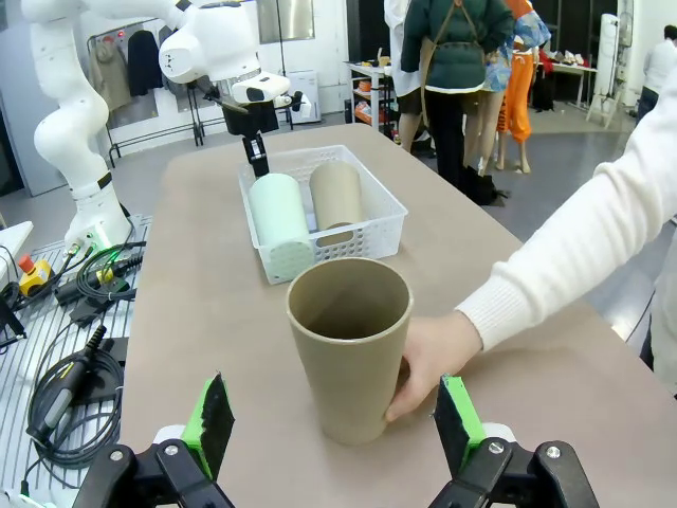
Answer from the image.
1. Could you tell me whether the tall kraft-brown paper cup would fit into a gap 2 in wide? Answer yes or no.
no
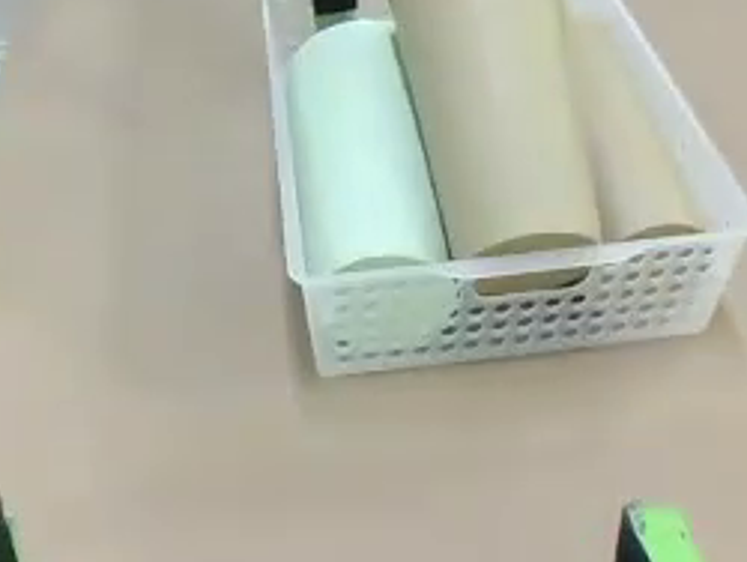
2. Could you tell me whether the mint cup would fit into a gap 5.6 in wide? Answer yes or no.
yes
